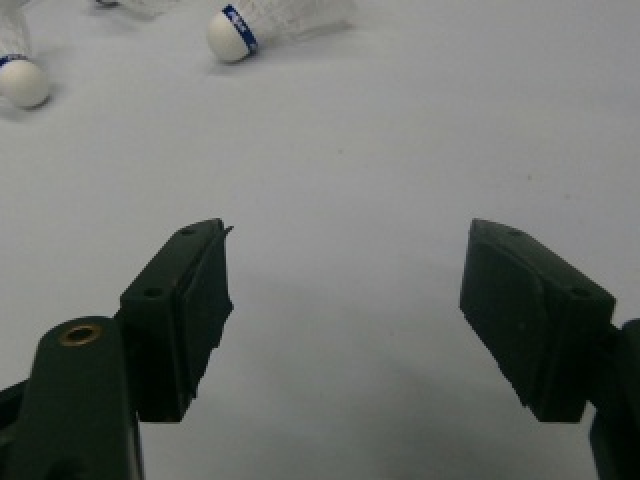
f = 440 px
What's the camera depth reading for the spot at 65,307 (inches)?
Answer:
6.2 inches
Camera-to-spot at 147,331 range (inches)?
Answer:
2.7 inches
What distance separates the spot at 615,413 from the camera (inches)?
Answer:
2.6 inches
